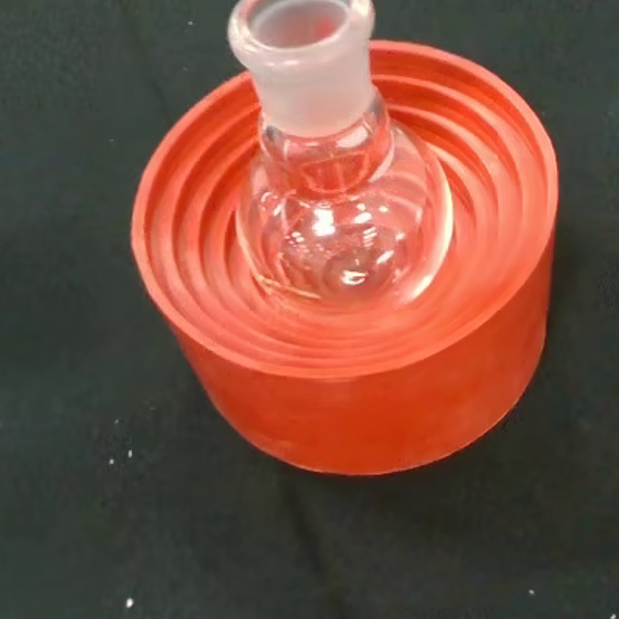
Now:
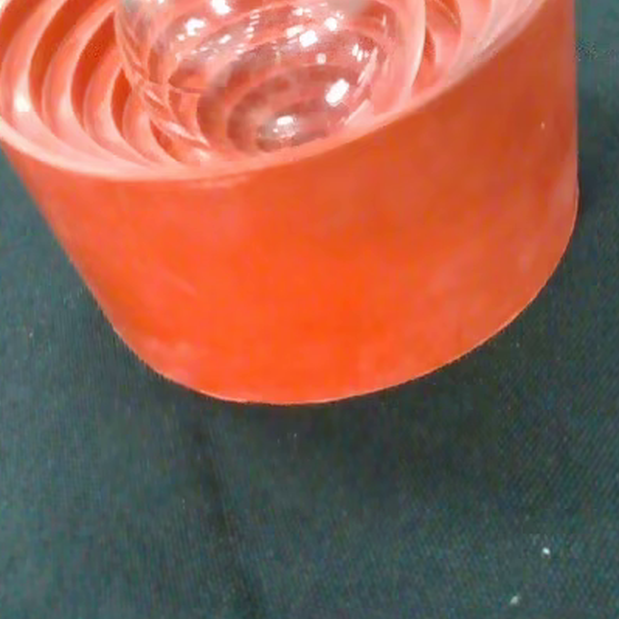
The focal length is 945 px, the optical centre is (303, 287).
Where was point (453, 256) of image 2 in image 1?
[474, 397]
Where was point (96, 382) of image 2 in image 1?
[210, 451]
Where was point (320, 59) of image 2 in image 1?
[380, 245]
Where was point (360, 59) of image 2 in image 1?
[408, 246]
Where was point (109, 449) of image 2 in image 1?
[228, 505]
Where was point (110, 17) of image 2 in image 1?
[217, 189]
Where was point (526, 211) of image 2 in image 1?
[521, 359]
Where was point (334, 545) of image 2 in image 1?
[394, 582]
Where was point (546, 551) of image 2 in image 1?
[532, 592]
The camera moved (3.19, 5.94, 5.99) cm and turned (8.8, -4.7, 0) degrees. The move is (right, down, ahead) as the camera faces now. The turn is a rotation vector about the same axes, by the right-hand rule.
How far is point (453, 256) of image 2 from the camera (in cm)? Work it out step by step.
In image 1: (474, 397)
Lens distortion: small
Without the rotation = (474, 397) rotated by (-8.8, 4.7, 0) degrees = (562, 552)
Disparity in y = 552 − 256 = 296 px
Pixels from centre = 552 − 287 = 265 px
Depth = (focal length × move down − pixels from centre × move ahead) / disparity = (945 × 5.94 − 265 × 5.99) / 296 = (5613.3 − 1587.35) / 296 = 4025.95 / 296 = 13.6 cm
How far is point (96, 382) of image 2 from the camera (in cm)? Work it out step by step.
In image 1: (210, 451)
Lens distortion: small
Without the rotation = (210, 451) rotated by (-8.8, 4.7, 0) degrees = (286, 605)
Disparity in y = 605 − 382 = 223 px
Pixels from centre = 605 − 287 = 318 px
Depth = (focal length × move down − pixels from centre × move ahead) / disparity = (945 × 5.94 − 318 × 5.99) / 223 = (5613.3 − 1904.82) / 223 = 3708.48 / 223 = 16.6 cm
